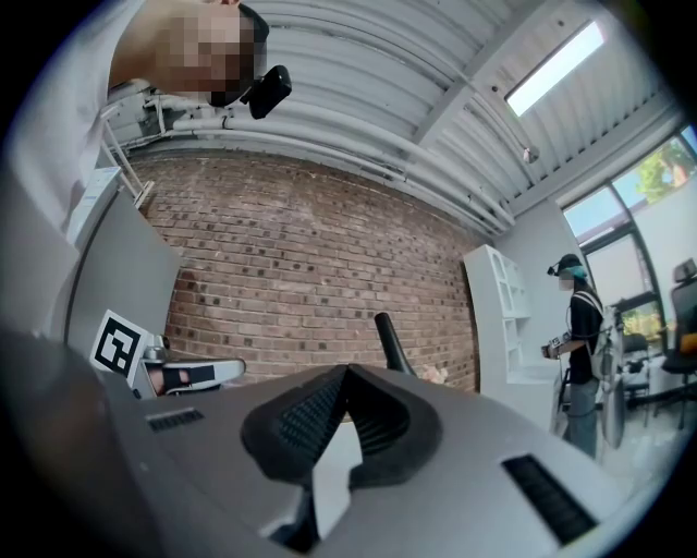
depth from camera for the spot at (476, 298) 122.8 centimetres
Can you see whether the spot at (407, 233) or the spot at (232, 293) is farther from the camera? the spot at (407, 233)
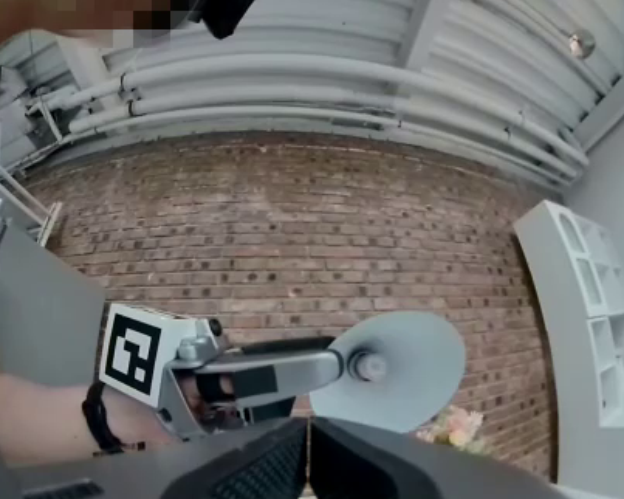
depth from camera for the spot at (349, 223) 108.6 centimetres
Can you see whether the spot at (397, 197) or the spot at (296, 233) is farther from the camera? the spot at (397, 197)
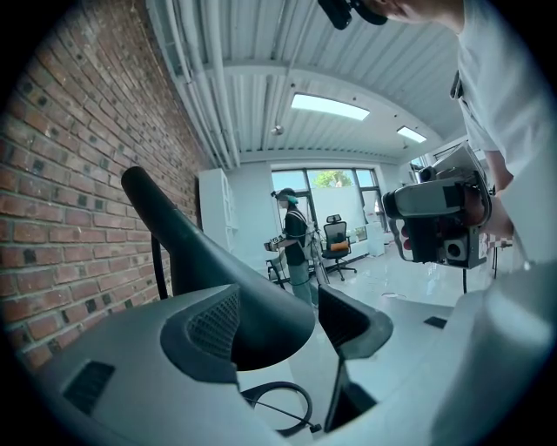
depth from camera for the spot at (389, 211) 9.7 centimetres
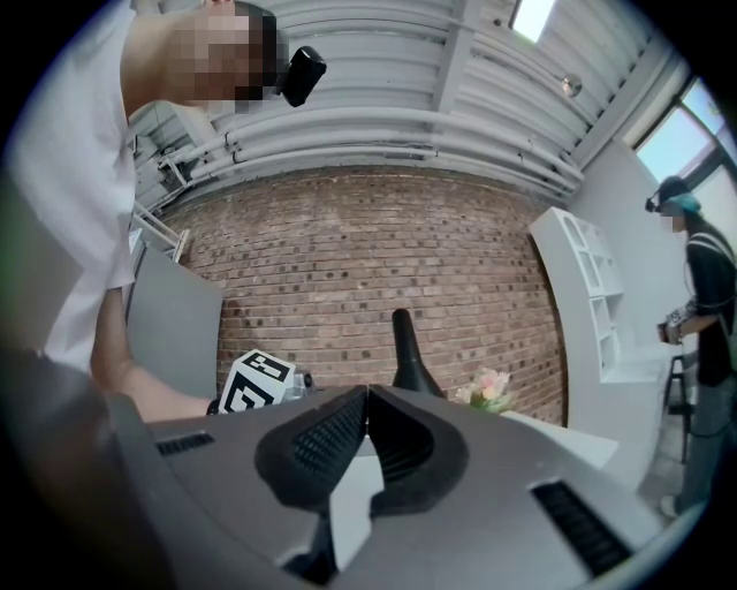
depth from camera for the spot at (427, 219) 103.9 centimetres
